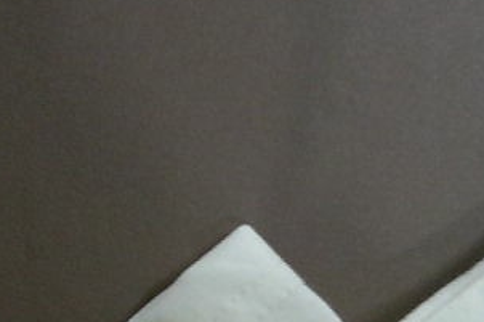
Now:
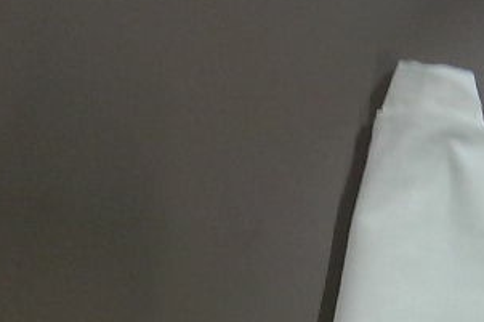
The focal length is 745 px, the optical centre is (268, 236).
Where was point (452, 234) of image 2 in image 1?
out of view
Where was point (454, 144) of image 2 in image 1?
out of view
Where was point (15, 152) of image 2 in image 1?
out of view
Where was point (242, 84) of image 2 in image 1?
out of view
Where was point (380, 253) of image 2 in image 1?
out of view
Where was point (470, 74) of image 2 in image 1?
out of view
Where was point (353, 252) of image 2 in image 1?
out of view
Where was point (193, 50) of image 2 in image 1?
out of view
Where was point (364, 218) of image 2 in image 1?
out of view
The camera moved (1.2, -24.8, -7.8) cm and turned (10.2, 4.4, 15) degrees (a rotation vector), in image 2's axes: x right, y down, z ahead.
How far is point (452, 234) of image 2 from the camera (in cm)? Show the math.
Match in image 1: out of view, so can't triangulate
Estimated depth ≈ 34.5 cm
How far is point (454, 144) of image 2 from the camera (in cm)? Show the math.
Match in image 1: out of view, so can't triangulate
Estimated depth ≈ 35.6 cm
